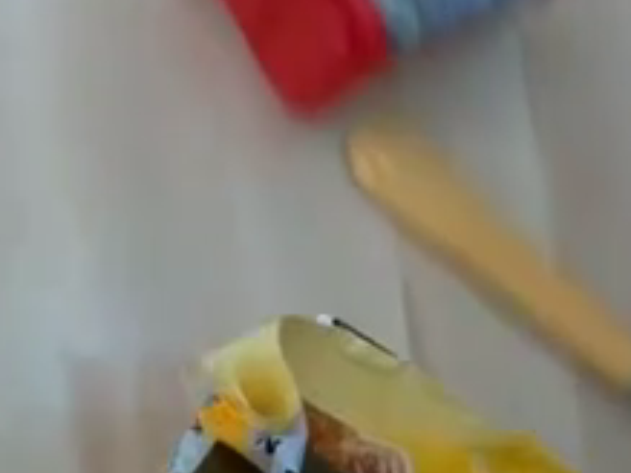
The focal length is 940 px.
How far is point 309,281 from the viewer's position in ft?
0.77

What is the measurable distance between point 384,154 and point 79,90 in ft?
0.26

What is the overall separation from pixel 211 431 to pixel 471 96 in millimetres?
181

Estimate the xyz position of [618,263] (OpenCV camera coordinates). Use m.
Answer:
(0.081, 0.008, 0.270)

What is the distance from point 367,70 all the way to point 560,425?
0.11 meters

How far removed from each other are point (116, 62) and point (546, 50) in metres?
0.12

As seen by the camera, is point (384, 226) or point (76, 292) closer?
point (76, 292)

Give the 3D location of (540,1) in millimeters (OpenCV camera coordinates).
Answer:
(61, -65, 279)

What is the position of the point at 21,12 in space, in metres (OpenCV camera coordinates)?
(-0.071, -0.054, 0.221)

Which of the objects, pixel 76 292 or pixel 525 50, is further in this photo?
pixel 525 50

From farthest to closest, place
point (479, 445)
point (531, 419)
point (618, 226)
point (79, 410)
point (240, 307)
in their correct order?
1. point (618, 226)
2. point (531, 419)
3. point (240, 307)
4. point (79, 410)
5. point (479, 445)

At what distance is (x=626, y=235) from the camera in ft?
0.90

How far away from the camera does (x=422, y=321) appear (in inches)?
9.61

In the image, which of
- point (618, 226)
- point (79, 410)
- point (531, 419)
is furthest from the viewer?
point (618, 226)

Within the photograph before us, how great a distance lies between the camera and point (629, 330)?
26.7 cm

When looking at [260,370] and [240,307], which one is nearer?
[260,370]

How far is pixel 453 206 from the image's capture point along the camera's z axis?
24.8cm

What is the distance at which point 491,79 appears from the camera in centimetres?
26.7

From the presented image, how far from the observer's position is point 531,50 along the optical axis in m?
0.27

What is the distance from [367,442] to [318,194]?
126mm

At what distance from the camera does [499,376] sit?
0.818ft

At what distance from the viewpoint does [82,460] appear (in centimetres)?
20.5

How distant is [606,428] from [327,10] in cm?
13.5
